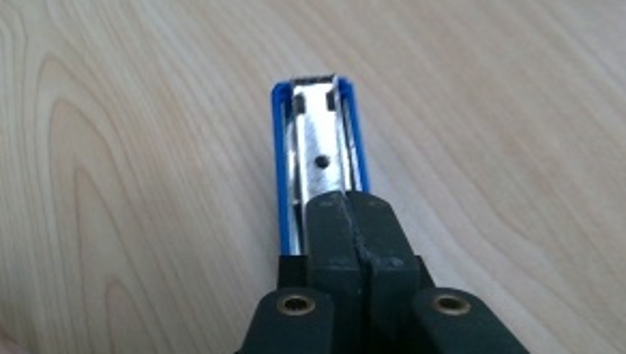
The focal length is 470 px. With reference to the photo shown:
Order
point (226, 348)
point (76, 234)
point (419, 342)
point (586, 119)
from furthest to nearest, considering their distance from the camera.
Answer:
1. point (586, 119)
2. point (76, 234)
3. point (226, 348)
4. point (419, 342)

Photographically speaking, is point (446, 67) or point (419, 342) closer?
point (419, 342)

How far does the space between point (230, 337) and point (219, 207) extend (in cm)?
4.7

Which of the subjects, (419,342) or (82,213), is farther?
(82,213)

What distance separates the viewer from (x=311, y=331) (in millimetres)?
64

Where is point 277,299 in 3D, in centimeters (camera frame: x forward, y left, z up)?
(7.1, 0.6, -1.9)

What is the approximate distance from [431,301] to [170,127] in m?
0.142

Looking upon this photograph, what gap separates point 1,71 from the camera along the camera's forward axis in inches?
8.07

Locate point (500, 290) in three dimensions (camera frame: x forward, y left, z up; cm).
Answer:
(14.6, -6.0, -3.6)

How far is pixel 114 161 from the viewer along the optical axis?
177mm

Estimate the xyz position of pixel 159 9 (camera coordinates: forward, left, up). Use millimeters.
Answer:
(227, 73, 80)

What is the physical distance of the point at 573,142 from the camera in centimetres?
17.9

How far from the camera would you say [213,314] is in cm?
14.3

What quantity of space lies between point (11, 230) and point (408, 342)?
0.495ft

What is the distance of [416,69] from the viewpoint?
202mm

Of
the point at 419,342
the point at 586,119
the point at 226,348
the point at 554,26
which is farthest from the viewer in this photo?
the point at 554,26

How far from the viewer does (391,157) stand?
0.176 metres

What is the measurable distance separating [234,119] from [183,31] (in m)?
0.060

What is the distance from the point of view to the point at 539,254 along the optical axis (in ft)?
0.504

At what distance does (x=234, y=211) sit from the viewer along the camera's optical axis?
0.539 feet

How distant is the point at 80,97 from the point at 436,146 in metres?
0.147

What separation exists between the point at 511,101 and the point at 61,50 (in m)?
0.197

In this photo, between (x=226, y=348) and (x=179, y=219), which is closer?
(x=226, y=348)
